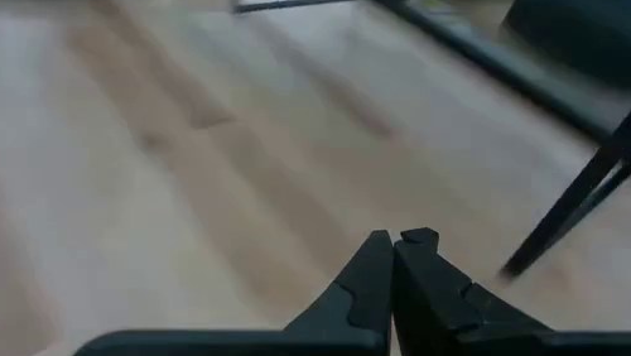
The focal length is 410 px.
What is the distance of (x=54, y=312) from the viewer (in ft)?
0.736

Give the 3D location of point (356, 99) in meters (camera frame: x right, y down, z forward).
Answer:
(0.042, -0.080, 0.412)

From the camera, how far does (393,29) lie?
547 mm

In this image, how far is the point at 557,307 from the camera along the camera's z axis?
269 millimetres

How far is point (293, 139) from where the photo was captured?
1.159 ft

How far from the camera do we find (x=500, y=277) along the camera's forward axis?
0.920ft

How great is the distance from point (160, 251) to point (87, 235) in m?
0.045

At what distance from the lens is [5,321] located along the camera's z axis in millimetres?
218

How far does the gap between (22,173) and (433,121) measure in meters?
0.339

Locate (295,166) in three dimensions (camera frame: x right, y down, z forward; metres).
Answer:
(-0.015, -0.010, 0.331)

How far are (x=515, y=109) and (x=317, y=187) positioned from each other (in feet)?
0.916

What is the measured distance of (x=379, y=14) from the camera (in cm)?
57.8

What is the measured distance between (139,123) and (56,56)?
0.123 m

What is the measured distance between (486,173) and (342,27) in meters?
0.280

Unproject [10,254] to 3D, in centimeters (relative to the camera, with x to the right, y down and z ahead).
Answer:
(-17.0, 4.3, 24.4)

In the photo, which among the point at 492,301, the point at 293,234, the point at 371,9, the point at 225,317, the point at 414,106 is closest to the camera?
the point at 492,301

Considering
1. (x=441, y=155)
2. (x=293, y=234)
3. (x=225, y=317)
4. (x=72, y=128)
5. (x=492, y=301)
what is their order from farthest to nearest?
1. (x=441, y=155)
2. (x=72, y=128)
3. (x=293, y=234)
4. (x=225, y=317)
5. (x=492, y=301)

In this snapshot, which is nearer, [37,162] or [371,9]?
[37,162]

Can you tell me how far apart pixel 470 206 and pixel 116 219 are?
25.9cm

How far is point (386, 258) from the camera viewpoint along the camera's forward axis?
0.281 ft

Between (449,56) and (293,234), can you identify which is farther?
(449,56)

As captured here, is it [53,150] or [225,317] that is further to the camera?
[53,150]

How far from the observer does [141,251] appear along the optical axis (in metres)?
0.256
